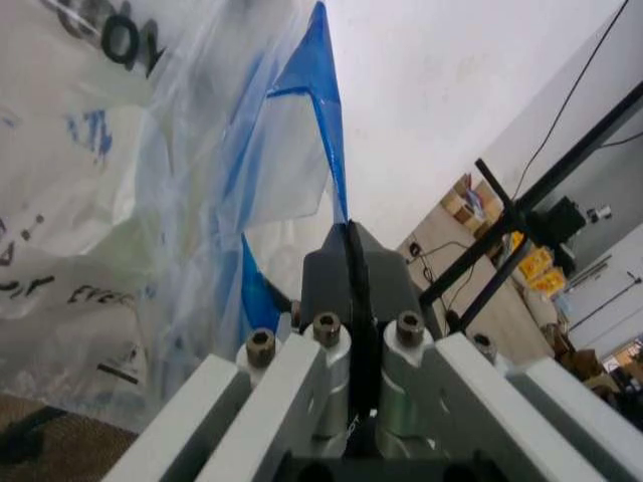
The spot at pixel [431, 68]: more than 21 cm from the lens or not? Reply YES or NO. YES
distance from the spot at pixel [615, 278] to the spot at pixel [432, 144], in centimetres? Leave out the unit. 437.2
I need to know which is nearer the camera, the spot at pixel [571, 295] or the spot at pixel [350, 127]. spot at pixel [350, 127]
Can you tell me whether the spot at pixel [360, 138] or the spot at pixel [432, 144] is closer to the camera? spot at pixel [360, 138]
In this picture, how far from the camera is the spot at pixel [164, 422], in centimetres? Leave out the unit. 6.4
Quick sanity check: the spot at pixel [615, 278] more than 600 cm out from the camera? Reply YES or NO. NO
